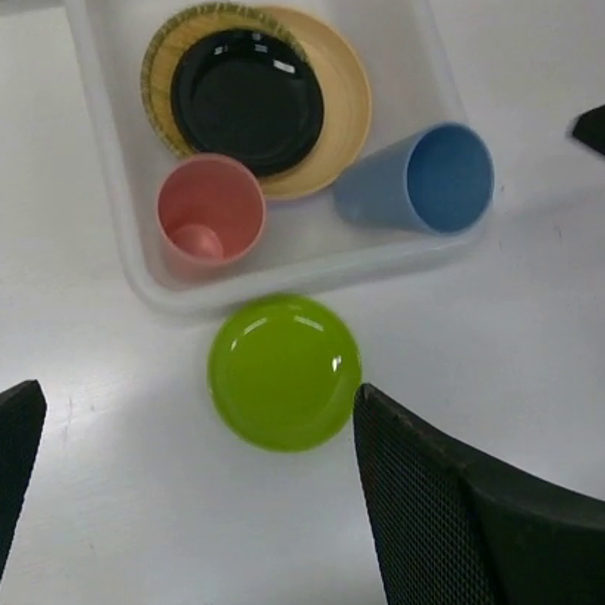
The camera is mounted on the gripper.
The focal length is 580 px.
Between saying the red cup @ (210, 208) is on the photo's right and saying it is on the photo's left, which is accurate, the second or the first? the second
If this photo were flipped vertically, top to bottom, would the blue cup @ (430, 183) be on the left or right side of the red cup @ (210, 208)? right
